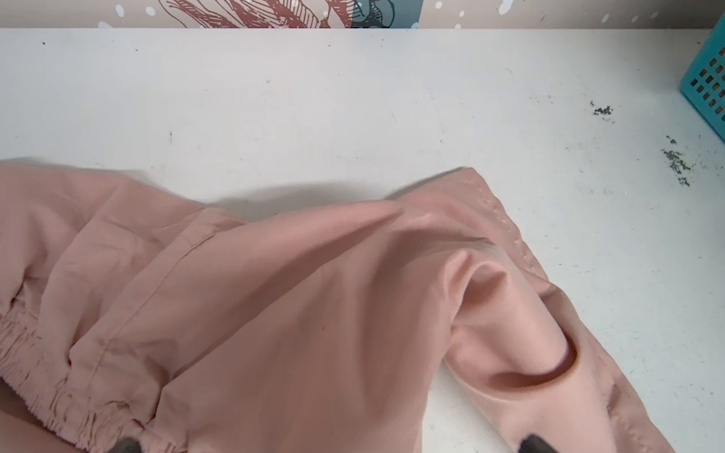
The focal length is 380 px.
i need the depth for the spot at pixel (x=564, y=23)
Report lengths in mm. 557
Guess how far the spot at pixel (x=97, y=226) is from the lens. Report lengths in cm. 23.5
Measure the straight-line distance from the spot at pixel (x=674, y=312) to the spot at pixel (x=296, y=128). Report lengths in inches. 14.6
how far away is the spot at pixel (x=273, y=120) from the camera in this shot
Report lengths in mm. 373
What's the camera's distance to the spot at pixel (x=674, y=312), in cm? 35.4
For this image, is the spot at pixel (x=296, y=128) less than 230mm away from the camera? Nope.
